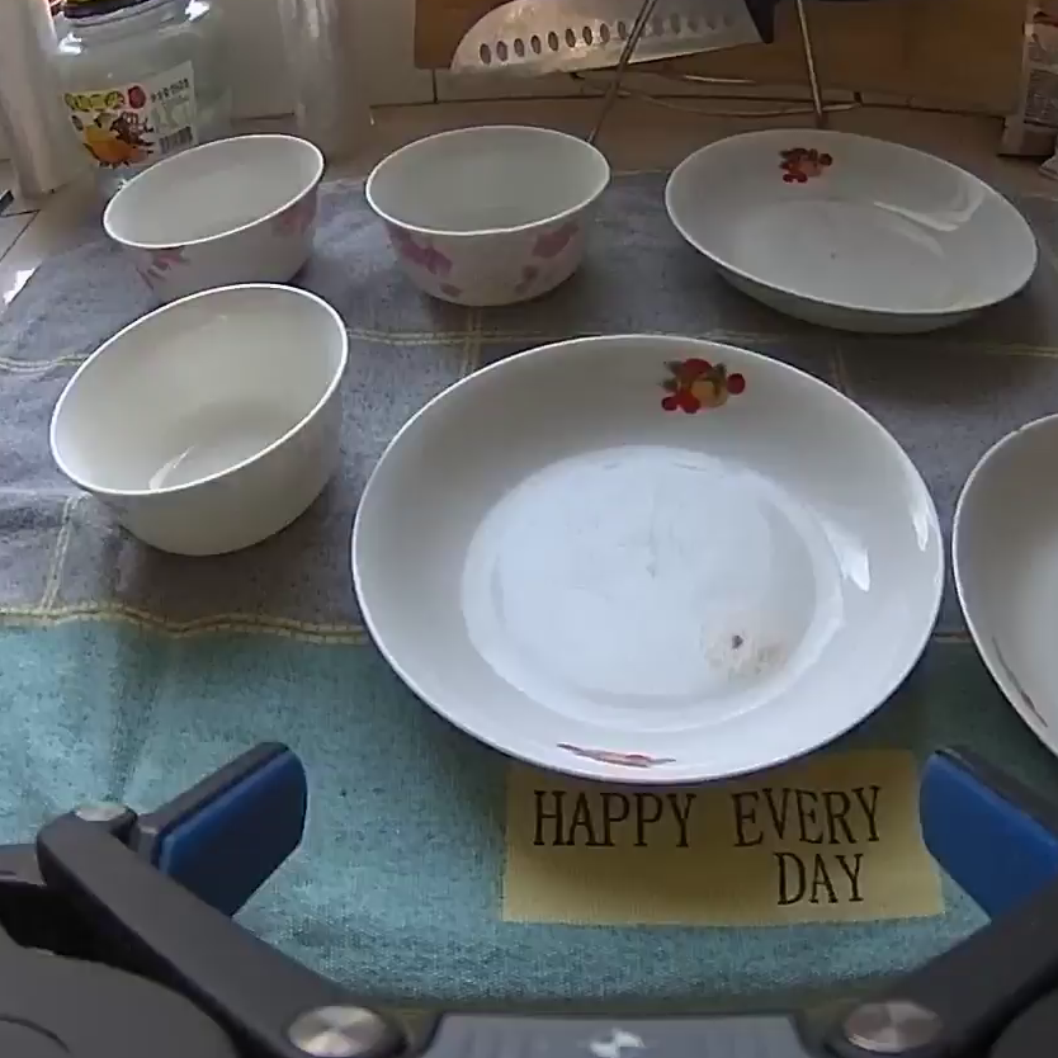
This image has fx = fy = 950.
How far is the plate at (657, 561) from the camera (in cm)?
28.3
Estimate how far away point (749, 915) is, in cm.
23.2
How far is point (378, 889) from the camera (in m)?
0.235
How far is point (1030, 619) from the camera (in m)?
0.287
